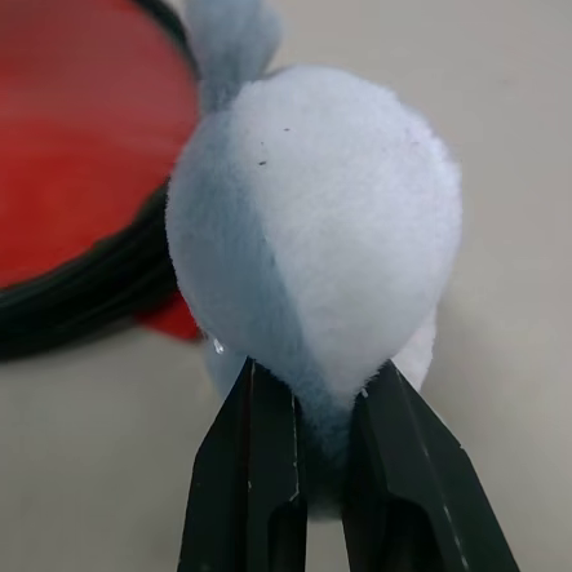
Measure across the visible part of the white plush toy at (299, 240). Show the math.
Physical span ≈ 4.5 cm
Edge pixels: (166, 228), (454, 255)
Span in the image = √((454 - 166)² + (255 - 228)²) = 289 px
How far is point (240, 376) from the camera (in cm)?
7.3
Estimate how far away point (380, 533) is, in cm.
6.3
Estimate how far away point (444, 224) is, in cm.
7.9
